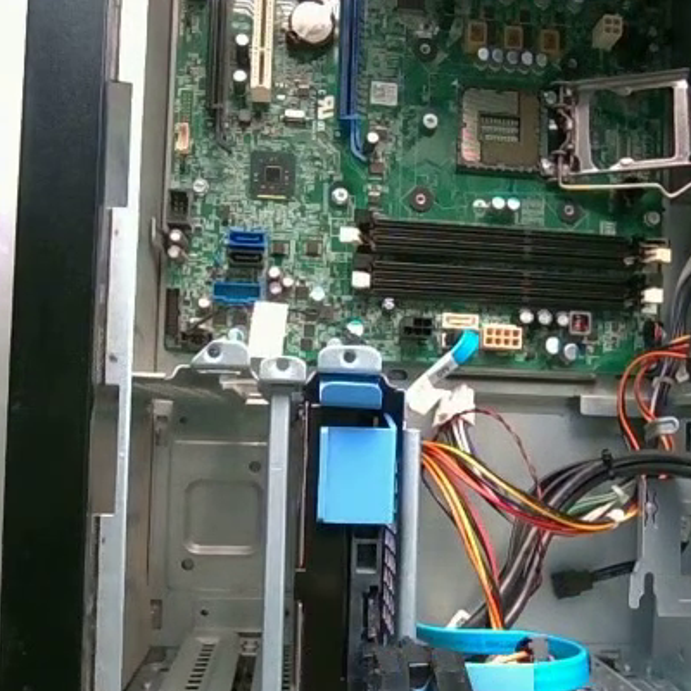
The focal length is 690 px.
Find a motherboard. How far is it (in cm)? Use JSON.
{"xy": [370, 190], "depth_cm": 32.7}
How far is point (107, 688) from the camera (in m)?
0.17
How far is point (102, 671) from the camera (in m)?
0.17
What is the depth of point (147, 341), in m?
0.30
